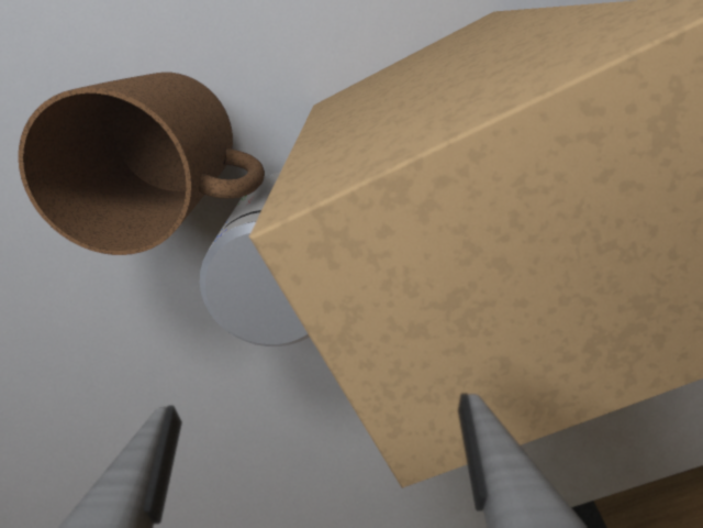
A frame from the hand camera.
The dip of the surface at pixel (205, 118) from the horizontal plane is 89°.
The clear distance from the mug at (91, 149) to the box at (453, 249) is 37 millimeters.
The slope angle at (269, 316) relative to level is 0°.
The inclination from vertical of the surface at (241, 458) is 90°.
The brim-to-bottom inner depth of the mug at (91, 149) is 103 millimeters.
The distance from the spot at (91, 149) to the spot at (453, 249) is 273 millimeters.
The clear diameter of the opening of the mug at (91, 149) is 77 millimeters.
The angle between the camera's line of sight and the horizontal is 66°.
